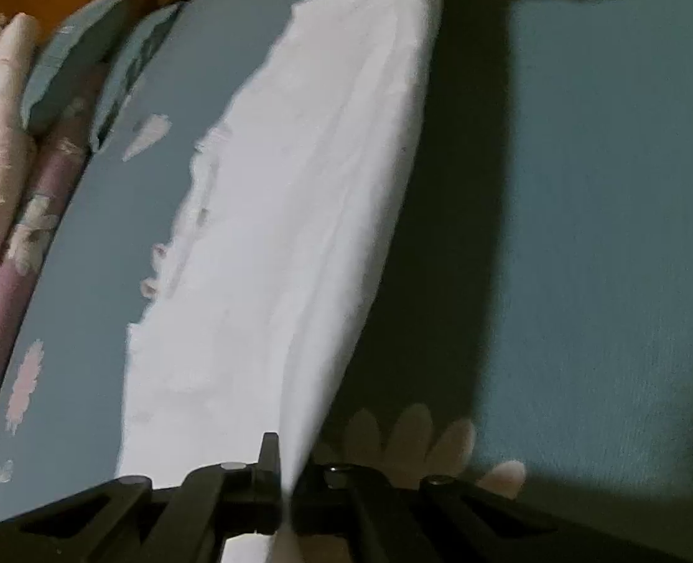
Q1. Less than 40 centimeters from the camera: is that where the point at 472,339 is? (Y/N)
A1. Y

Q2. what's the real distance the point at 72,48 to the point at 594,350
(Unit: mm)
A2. 1052 millimeters

